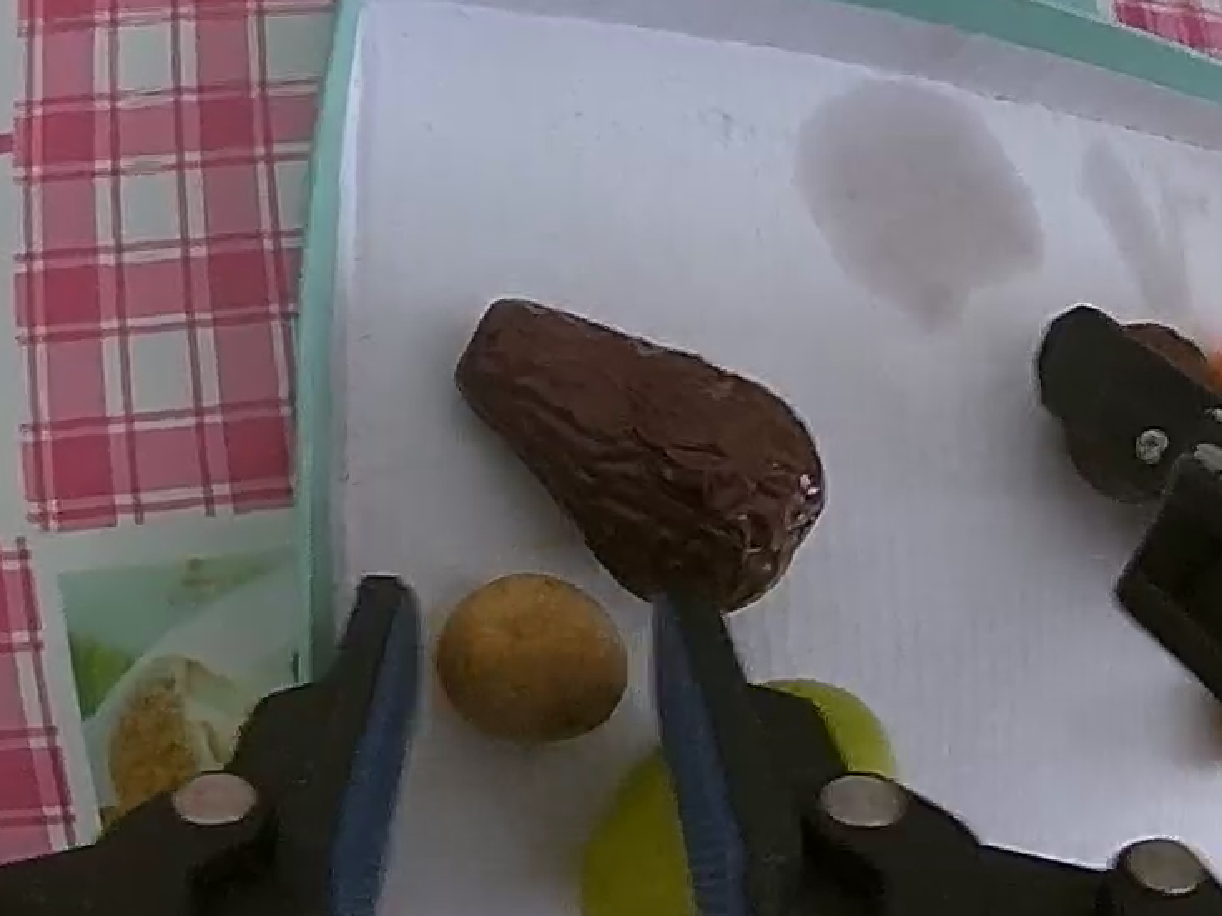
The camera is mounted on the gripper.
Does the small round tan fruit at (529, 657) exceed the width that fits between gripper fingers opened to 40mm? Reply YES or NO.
NO

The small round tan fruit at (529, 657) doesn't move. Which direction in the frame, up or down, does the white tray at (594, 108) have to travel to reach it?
down

